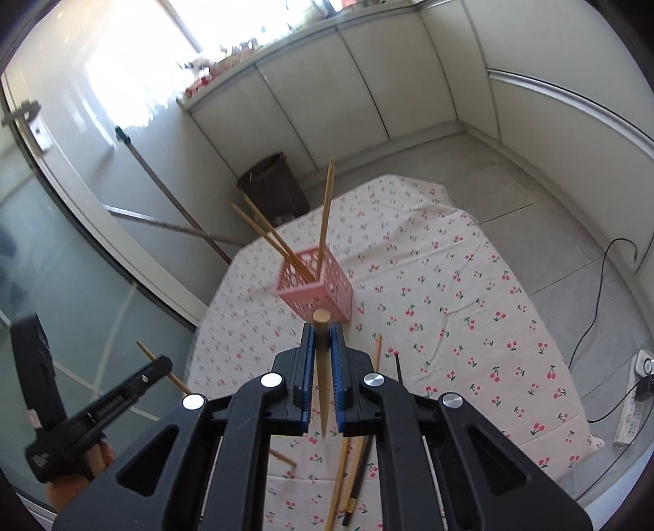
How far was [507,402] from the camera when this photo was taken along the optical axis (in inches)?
7.61

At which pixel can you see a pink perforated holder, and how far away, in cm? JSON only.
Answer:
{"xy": [317, 288], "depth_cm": 31.2}

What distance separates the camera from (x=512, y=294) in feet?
0.877

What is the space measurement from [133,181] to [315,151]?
0.863 meters

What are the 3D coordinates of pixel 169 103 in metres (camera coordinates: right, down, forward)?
(-0.714, -0.776, 0.818)

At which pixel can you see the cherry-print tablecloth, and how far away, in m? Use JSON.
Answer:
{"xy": [470, 311], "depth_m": 0.289}

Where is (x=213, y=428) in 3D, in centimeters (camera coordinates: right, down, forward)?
(-3.6, 5.2, 6.5)

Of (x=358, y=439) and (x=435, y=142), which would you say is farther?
(x=435, y=142)

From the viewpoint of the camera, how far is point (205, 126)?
1015 millimetres

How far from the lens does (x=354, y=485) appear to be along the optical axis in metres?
0.210

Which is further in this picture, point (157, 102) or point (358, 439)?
point (157, 102)

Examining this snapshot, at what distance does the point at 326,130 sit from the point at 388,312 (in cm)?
104.2

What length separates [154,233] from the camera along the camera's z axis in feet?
2.125

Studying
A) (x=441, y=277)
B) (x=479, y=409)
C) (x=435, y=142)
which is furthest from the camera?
(x=435, y=142)

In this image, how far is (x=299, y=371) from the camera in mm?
84

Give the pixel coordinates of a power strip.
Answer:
(632, 421)

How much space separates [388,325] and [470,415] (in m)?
0.288

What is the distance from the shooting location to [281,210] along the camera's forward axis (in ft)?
3.583

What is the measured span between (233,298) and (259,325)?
5.39 inches

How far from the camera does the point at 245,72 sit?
0.843 m
